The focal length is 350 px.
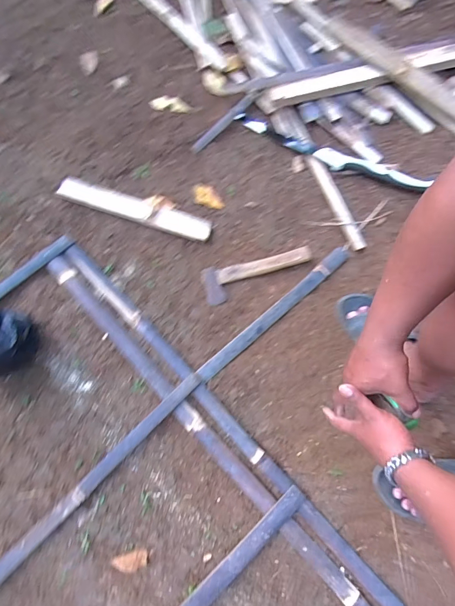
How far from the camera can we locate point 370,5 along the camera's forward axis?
3.229 ft

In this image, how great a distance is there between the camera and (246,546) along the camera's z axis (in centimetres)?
69.9

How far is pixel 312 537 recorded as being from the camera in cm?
72.1

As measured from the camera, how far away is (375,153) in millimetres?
952

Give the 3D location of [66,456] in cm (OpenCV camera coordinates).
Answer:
(-34.2, 32.7, 74.5)

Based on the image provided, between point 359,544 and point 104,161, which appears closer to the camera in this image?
point 359,544

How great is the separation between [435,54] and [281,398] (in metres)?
0.970

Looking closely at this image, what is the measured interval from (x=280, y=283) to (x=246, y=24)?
789 millimetres

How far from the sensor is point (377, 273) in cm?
88.7

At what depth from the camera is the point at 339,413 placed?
1.751 ft

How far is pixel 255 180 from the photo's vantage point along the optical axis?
94.6 cm

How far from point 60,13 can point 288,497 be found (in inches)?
59.08

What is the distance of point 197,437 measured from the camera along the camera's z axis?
763mm

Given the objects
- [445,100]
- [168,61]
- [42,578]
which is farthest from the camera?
[168,61]

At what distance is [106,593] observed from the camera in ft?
2.254

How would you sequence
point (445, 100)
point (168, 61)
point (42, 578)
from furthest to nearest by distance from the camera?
point (168, 61), point (445, 100), point (42, 578)

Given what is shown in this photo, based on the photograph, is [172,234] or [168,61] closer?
[172,234]

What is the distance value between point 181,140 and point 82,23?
555mm

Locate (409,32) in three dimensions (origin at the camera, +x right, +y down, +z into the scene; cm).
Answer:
(48.9, -72.7, 94.1)

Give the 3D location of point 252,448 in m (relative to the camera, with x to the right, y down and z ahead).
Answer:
(0.054, 0.314, 0.755)

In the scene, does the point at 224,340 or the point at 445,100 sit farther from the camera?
the point at 445,100

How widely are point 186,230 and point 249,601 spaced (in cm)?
81.0

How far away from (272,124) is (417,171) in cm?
41.0
